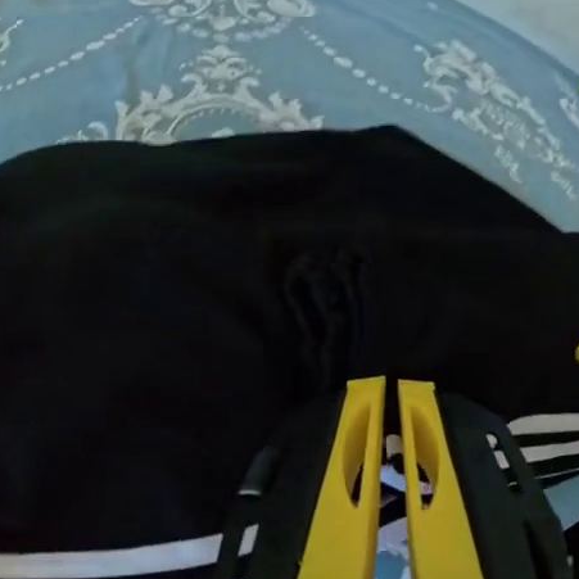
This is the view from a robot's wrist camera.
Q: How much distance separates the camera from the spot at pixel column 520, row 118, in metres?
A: About 0.596m.
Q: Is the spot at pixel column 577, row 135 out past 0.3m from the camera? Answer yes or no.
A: Yes.
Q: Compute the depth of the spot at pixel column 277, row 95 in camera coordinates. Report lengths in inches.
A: About 16.5in.
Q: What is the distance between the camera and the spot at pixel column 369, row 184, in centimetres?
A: About 33.4cm.
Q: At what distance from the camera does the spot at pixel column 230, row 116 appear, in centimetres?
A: About 38.3cm.
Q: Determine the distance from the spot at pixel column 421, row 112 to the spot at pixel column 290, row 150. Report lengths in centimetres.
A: About 26.5cm.
